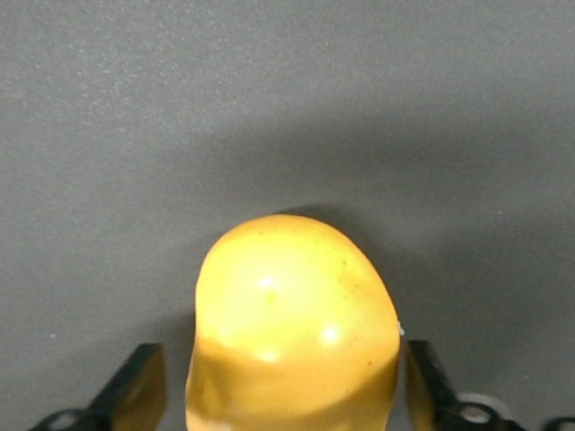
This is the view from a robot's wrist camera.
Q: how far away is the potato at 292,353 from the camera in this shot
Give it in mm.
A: Approx. 131 millimeters
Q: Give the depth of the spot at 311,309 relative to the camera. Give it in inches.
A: Approx. 5.1 inches
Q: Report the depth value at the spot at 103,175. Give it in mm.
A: Approx. 168 millimeters
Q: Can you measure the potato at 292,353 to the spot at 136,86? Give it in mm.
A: Approx. 97 millimeters
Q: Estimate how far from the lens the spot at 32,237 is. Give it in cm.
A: Approx. 17.3 centimeters
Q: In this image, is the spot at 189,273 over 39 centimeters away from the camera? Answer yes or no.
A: No
